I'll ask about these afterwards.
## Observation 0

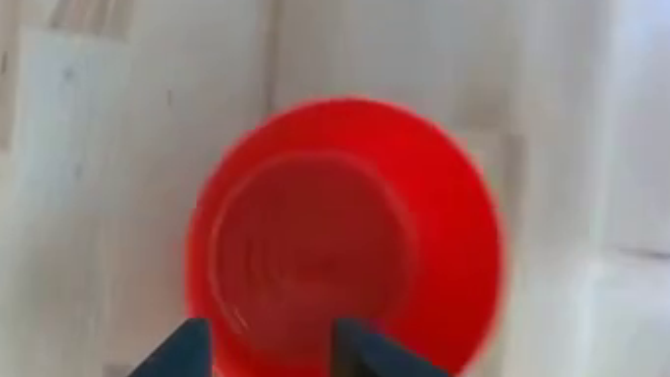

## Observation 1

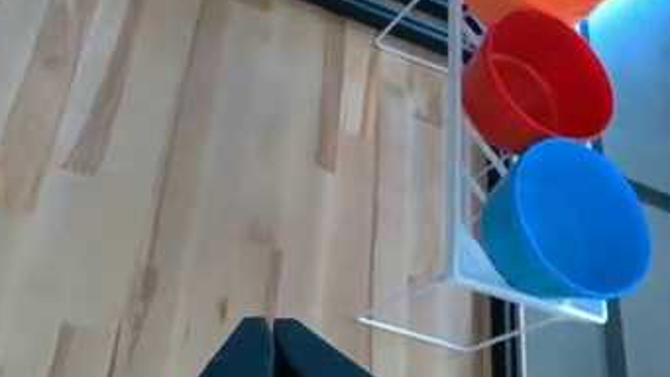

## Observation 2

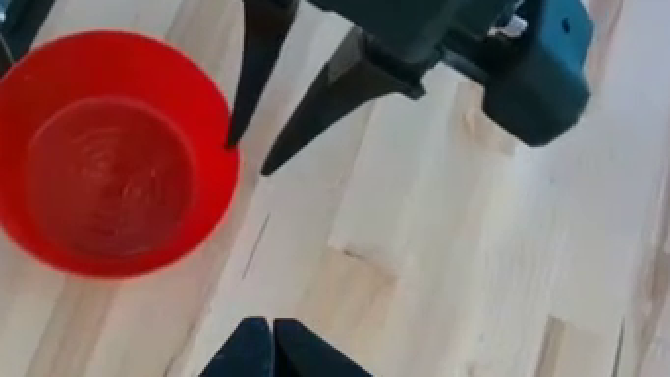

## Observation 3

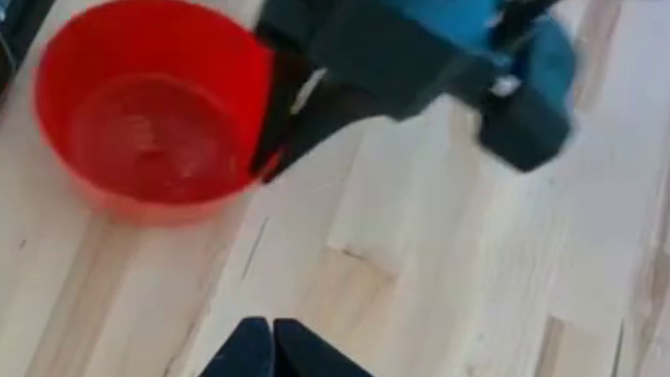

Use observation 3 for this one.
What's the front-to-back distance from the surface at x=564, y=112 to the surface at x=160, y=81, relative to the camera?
Close to 7 cm.
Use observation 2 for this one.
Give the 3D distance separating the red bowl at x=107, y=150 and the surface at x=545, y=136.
roughly 21 cm
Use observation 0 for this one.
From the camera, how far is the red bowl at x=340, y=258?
It's 27 cm away.
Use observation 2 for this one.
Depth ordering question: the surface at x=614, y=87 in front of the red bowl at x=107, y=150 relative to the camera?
no
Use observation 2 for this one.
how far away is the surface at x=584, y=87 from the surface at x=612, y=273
Just about 18 cm.
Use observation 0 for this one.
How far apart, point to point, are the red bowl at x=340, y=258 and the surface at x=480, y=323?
6 cm or so.
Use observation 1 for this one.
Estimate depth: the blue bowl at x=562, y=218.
Somewhere near 53 cm.
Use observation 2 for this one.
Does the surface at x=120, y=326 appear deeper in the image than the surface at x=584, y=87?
yes
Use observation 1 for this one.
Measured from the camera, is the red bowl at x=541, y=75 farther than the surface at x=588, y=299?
yes
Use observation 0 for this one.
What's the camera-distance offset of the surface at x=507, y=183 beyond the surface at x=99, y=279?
Something like 6 cm.
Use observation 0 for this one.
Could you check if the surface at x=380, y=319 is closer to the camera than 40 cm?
yes
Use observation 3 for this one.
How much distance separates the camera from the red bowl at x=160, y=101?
I'd estimate 34 cm.
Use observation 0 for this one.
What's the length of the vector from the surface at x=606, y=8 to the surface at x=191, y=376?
Somewhere around 30 cm.
